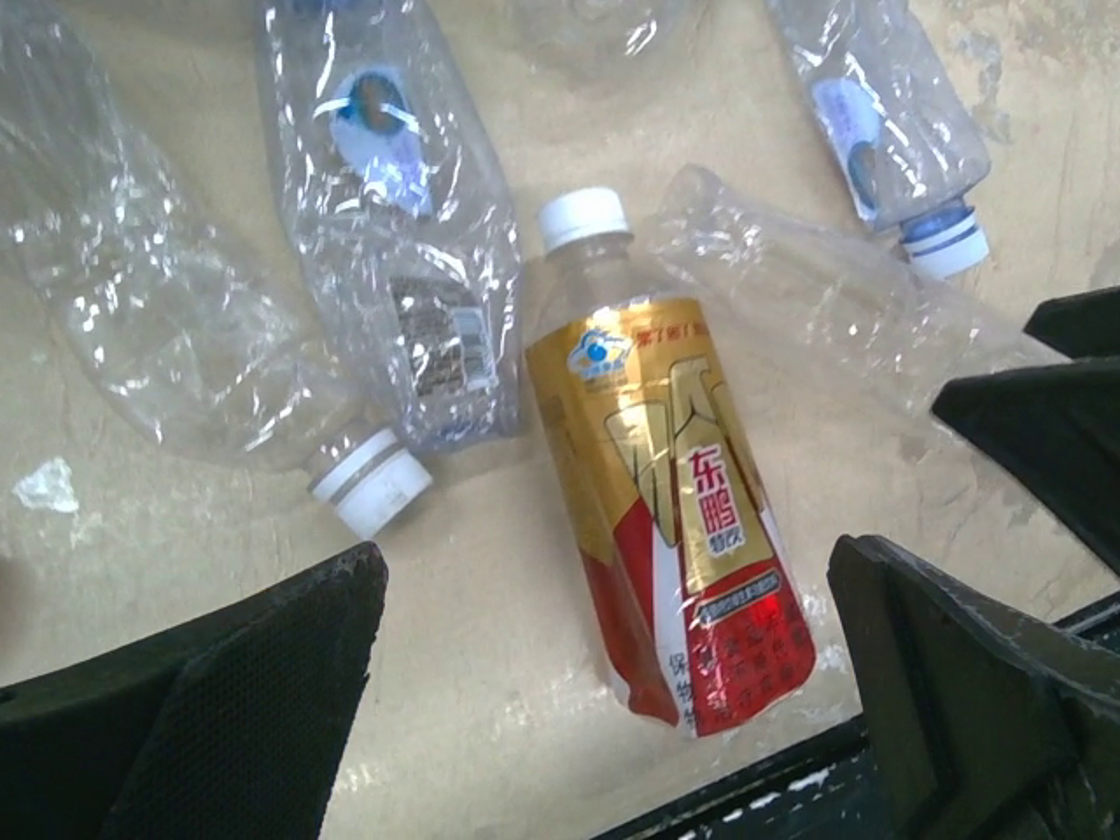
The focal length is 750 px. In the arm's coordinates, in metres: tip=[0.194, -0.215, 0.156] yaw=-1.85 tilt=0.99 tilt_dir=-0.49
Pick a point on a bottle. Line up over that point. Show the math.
Bottle: pixel (704, 630)
Where the gripper would land: (518, 532)
Offset right in the image ≈ 0.049 m
Offset up in the image ≈ -0.030 m
Image right, in the arm's axes = (cos(yaw), sin(yaw)) = (cos(-1.85), sin(-1.85)) = (-0.276, -0.961)
Image up, in the arm's axes = (-sin(yaw), cos(yaw)) = (0.961, -0.276)
Move = offset right · image right + offset up · image up = 0.049 · (-0.276, -0.961) + (-0.030) · (0.961, -0.276) = (-0.042, -0.039) m
Target = tip + move = (0.194, -0.215) + (-0.042, -0.039) = (0.152, -0.254) m
Length of the move = √((-0.042)² + (-0.039)²) = 0.057 m
Lined up before moving (within 0.02 m)? 0.057 ≥ 0.02, so no
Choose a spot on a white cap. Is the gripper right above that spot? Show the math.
White cap: pixel (581, 214)
Where the gripper would land: (518, 532)
Offset right in the image ≈ 0.011 m
Offset up in the image ≈ 0.106 m
Image right, in the arm's axes = (cos(yaw), sin(yaw)) = (cos(-1.85), sin(-1.85)) = (-0.276, -0.961)
Image up, in the arm's axes = (-sin(yaw), cos(yaw)) = (0.961, -0.276)
Move = offset right · image right + offset up · image up = 0.011 · (-0.276, -0.961) + 0.106 · (0.961, -0.276) = (0.099, -0.040) m
Target = tip + move = (0.194, -0.215) + (0.099, -0.040) = (0.293, -0.255) m
Length of the move = √(0.099² + (-0.040)²) = 0.107 m
Lined up (within 0.02 m)? 0.107 ≥ 0.02, so no
